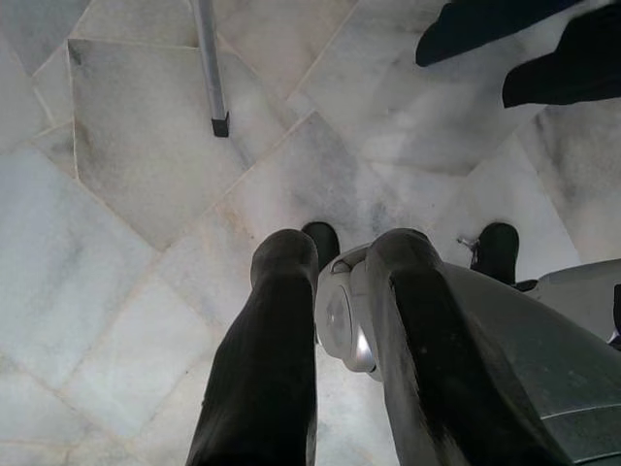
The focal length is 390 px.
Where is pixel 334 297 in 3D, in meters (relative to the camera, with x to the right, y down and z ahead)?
(0.018, 0.051, 0.327)

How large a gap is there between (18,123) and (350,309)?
22.52 inches

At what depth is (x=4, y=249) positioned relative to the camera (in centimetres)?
57.8

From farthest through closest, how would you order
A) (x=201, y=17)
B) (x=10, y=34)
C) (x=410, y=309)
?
(x=10, y=34), (x=201, y=17), (x=410, y=309)

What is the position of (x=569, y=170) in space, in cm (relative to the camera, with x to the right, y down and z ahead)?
(41.4, -10.9, 62.1)

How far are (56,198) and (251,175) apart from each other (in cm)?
29.4

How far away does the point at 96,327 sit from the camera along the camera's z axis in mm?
599

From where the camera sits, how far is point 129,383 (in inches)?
24.08

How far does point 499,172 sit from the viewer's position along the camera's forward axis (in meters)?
0.614

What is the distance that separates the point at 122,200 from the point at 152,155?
82 mm

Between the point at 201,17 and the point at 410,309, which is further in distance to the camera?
the point at 201,17

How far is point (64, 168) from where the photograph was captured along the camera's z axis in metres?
0.569

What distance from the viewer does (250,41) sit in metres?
0.564

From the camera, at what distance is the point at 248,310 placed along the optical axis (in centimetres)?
8.1

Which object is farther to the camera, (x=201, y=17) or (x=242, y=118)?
(x=242, y=118)

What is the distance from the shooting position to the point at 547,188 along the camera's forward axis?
2.043 feet

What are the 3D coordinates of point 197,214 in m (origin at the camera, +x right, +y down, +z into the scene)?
(-0.175, -0.036, 0.589)

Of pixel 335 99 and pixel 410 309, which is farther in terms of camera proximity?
pixel 335 99

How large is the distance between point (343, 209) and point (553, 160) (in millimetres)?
349

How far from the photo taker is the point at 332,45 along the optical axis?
1.884 feet

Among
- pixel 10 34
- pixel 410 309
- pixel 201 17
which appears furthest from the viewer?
pixel 10 34

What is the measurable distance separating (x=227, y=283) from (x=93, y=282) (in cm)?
20.5

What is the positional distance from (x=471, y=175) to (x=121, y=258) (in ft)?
1.837
